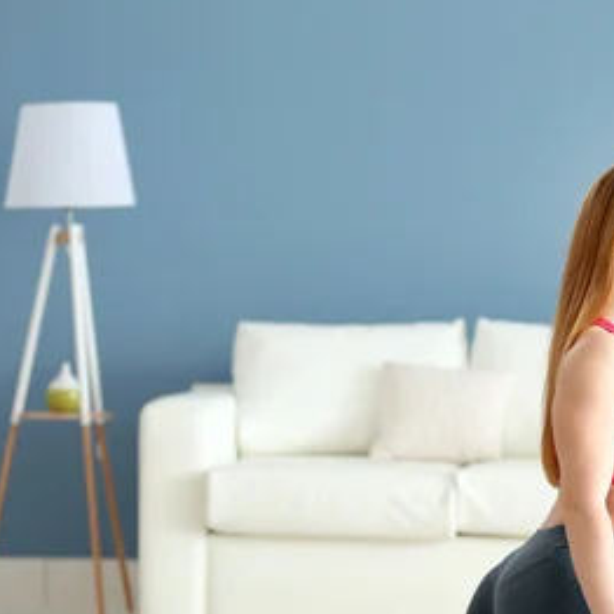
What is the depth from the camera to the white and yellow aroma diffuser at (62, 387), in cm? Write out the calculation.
Opposite edges: (64, 361), (64, 414)
True size across the line of sight ≈ 15.1 cm
Size in pixels = 414 − 361 = 53 px
Focal length ≈ 1990 px
Depth = focal length × true size ÷ size in pixels = 1990 × 15.1 ÷ 53 = 567.0 cm
